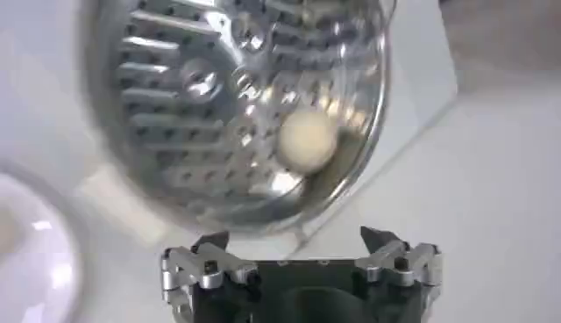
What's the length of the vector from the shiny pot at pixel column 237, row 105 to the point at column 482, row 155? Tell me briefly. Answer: Straight line: 48.7 cm.
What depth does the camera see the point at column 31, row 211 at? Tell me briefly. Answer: The camera is 34.9 cm from the point at column 31, row 211.
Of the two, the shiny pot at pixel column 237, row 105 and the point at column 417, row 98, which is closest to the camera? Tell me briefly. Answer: the shiny pot at pixel column 237, row 105
